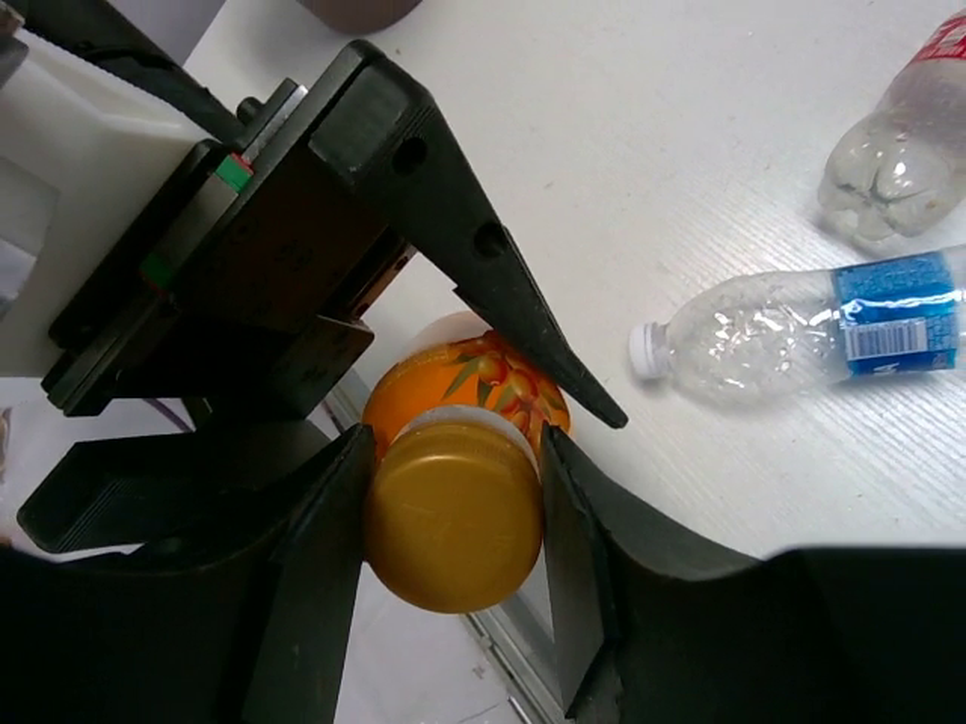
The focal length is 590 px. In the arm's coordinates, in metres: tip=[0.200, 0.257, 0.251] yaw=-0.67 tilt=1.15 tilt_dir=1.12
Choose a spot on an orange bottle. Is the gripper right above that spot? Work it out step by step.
Orange bottle: at (471, 395)
Where the gripper would land: (458, 436)
Gap right in the image ≈ 0.003 m
Gap up in the image ≈ 0.011 m
Image right, in the arm's axes = (cos(yaw), sin(yaw)) = (cos(-0.67), sin(-0.67)) = (0.784, -0.621)
Image up, in the arm's axes = (-sin(yaw), cos(yaw)) = (0.621, 0.784)
Move = gap right × image right + gap up × image up = 0.003 × (0.784, -0.621) + 0.011 × (0.621, 0.784) = (0.009, 0.007) m
New position = tip + move = (0.200, 0.257) + (0.009, 0.007) = (0.209, 0.264) m
Length of the move = √(0.009² + 0.007²) = 0.011 m
Lined up (within 0.02 m)? 0.011 < 0.02, so yes
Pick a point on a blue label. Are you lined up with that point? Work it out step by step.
Blue label: at (891, 314)
Where the gripper would land: (458, 436)
Gap right in the image ≈ 0.124 m
Gap up in the image ≈ 0.066 m
Image right, in the arm's axes = (cos(yaw), sin(yaw)) = (cos(-0.67), sin(-0.67)) = (0.784, -0.621)
Image up, in the arm's axes = (-sin(yaw), cos(yaw)) = (0.621, 0.784)
Move = gap right × image right + gap up × image up = 0.124 × (0.784, -0.621) + 0.066 × (0.621, 0.784) = (0.138, -0.025) m
New position = tip + move = (0.200, 0.257) + (0.138, -0.025) = (0.338, 0.232) m
Length of the move = √(0.138² + (-0.025)²) = 0.140 m
Lined up (within 0.02 m)? 0.140 ≥ 0.02, so no
